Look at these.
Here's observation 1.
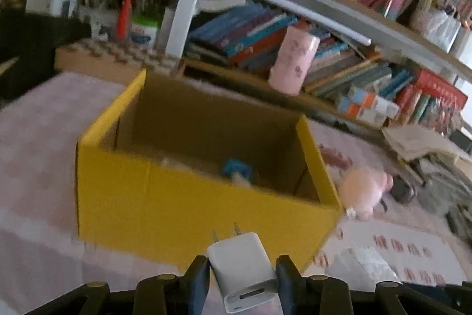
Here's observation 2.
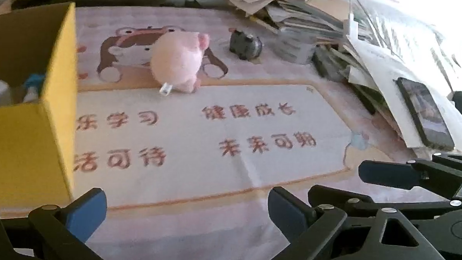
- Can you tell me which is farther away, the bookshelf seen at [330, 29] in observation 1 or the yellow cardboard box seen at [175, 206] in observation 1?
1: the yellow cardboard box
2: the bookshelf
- 2
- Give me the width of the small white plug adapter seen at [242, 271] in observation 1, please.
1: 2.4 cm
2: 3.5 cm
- 1
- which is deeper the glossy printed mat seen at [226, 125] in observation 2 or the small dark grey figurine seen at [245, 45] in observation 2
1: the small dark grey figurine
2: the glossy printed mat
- 1
